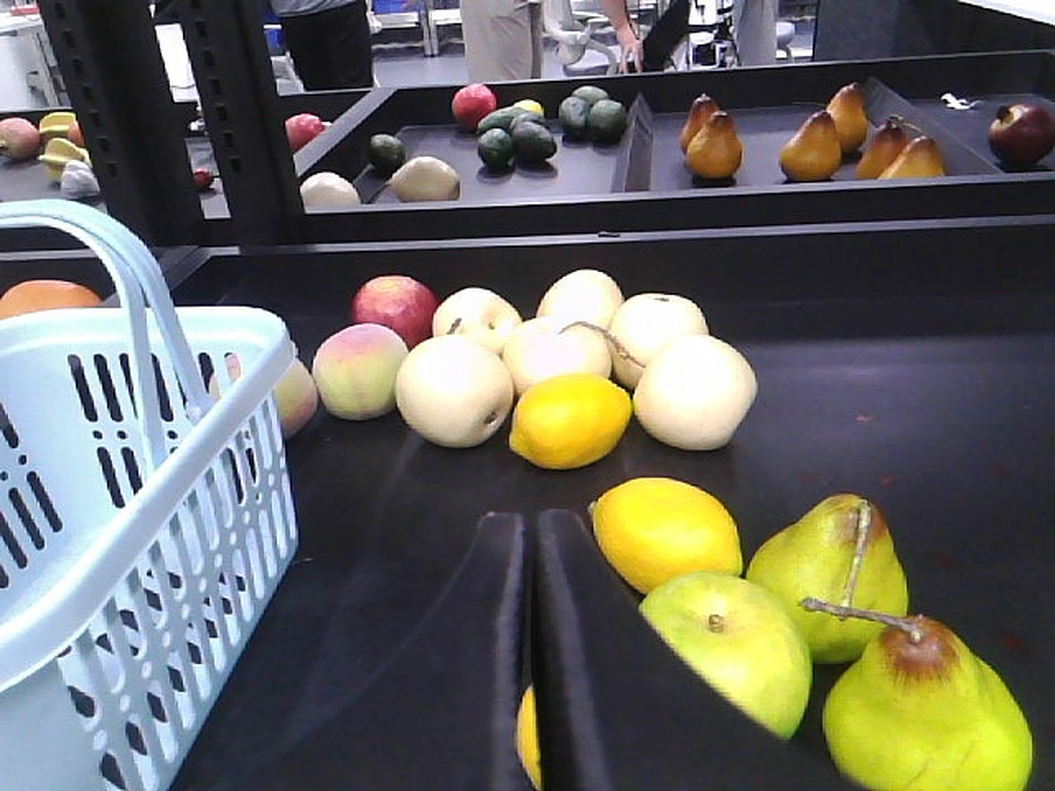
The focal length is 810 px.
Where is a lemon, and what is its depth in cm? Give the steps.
Pixel: (572, 416)
Endpoints: (513, 421), (628, 421)
Size in the image = 628 - 513 = 115 px
Actual size ≈ 8.1 cm
Distance = focal length · actual size / size in the image = 810 · 8.1 / 115 = 57.1 cm
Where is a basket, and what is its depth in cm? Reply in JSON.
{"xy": [149, 526], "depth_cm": 32.1}
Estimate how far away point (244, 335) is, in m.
0.470
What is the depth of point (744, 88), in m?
1.478
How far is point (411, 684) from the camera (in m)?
0.074
